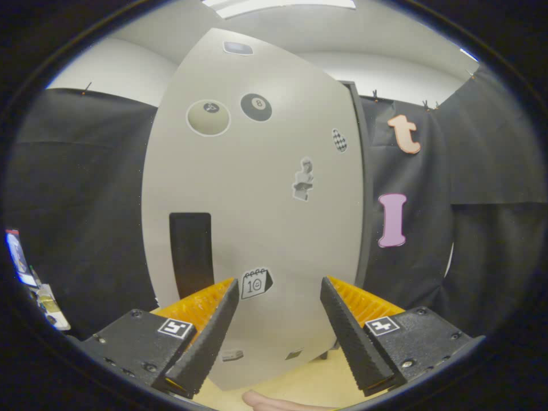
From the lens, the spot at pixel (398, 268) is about 80.3 cm away.
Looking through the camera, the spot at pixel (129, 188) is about 85.3 cm away.
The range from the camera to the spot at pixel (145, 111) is 86.1 cm.
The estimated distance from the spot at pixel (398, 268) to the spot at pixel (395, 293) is 19.2 cm.
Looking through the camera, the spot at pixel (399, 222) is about 81.6 cm away.
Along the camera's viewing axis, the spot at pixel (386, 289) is 81.3 cm out.
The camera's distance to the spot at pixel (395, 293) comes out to 79.4 cm.
